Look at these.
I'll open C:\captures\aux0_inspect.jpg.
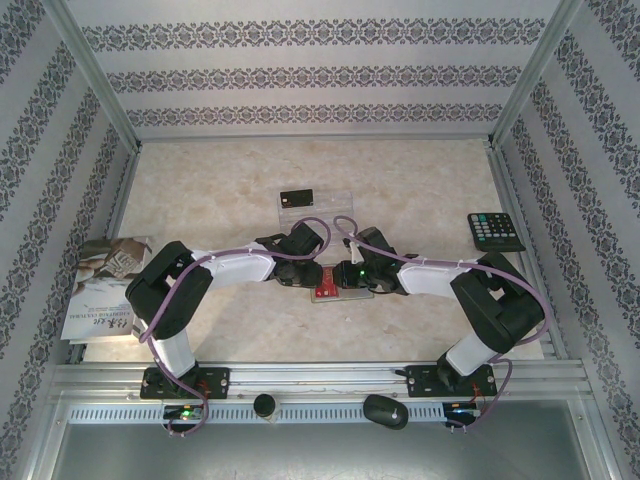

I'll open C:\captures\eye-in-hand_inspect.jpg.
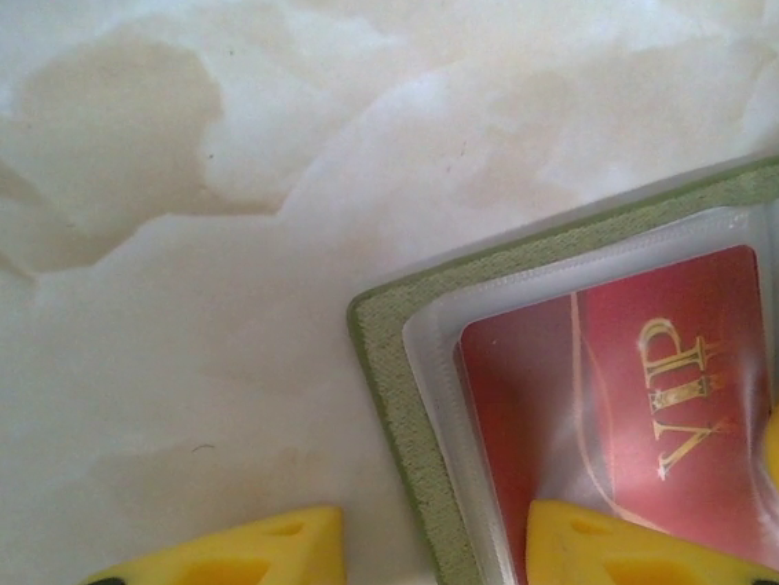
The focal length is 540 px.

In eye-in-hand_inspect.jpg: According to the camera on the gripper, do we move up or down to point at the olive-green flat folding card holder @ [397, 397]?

Up.

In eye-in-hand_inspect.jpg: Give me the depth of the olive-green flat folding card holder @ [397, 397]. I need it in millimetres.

Approximately 91 millimetres.

